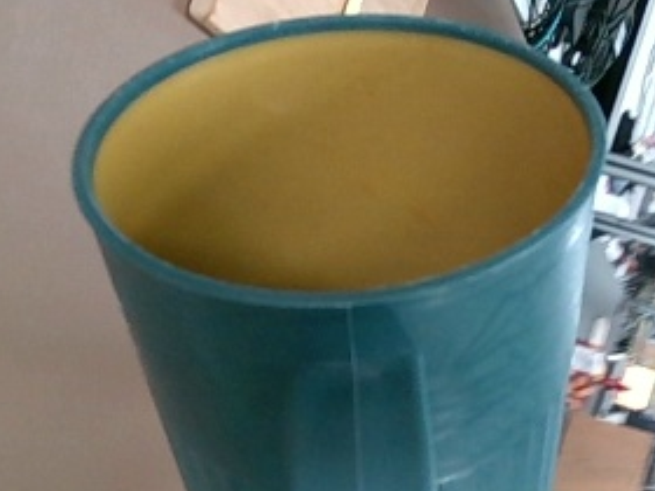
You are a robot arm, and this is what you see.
**In this picture, how far from the camera is the spot at x=291, y=482?
A. 10 cm
B. 5 cm**
A.

**In this picture, how far from the camera is the spot at x=153, y=197?
A. 15 cm
B. 32 cm
C. 7 cm**
A.

**In this picture, how far from the camera is the spot at x=277, y=213?
A. 70 cm
B. 35 cm
C. 17 cm**
C.

**In this picture, how far from the camera is the spot at x=122, y=466?
A. 154 cm
B. 44 cm
C. 67 cm
D. 101 cm**
C.

**In this picture, how far from the camera is the spot at x=45, y=157?
A. 31 cm
B. 84 cm
C. 51 cm
D. 138 cm**
C.

